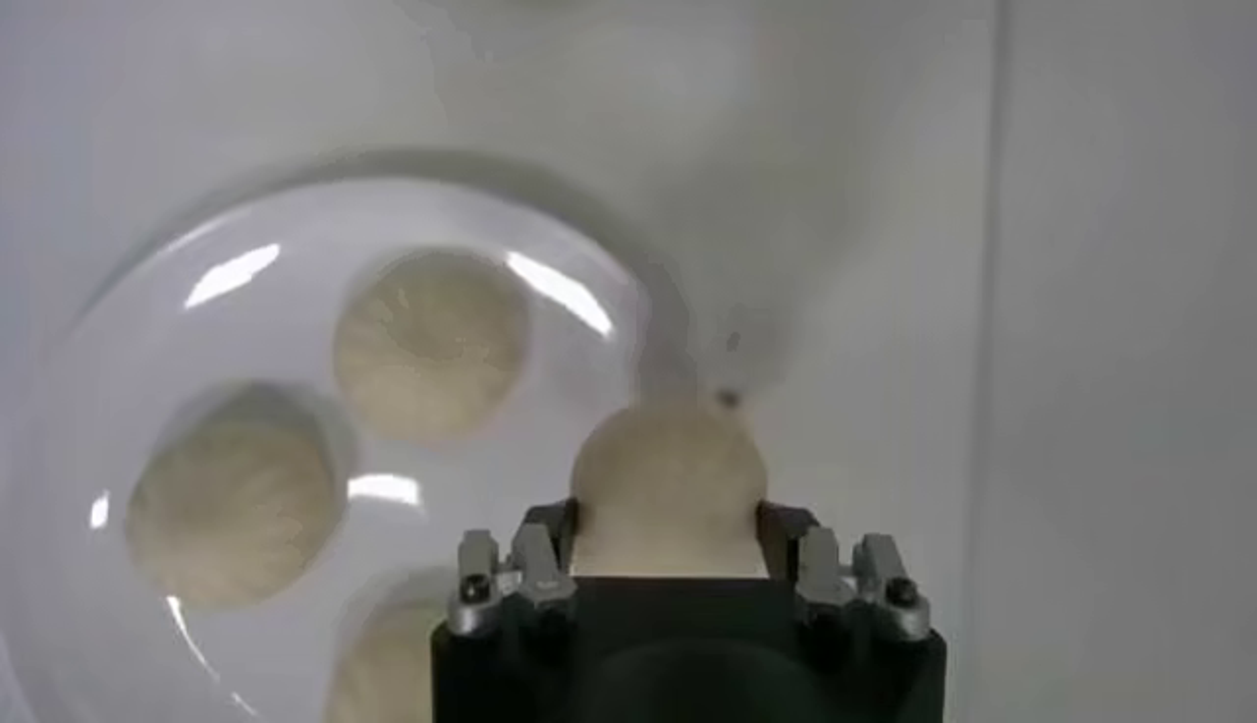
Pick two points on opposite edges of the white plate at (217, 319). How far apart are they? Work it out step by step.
Actual size ≈ 19.2 cm
Edges: (129, 273), (422, 594)
Size in pixels = sqrt((422 - 129)^2 + (594 - 273)^2) = 435 px
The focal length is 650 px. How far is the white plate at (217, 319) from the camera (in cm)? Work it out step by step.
Distance = focal length * actual size / size in pixels = 650 * 19.2 / 435 = 28.7 cm
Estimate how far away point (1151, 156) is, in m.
0.390
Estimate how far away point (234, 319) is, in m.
0.287
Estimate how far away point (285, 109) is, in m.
0.305
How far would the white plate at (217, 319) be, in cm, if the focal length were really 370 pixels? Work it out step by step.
Distance = focal length * actual size / size in pixels = 370 * 19.2 / 435 = 16.3 cm
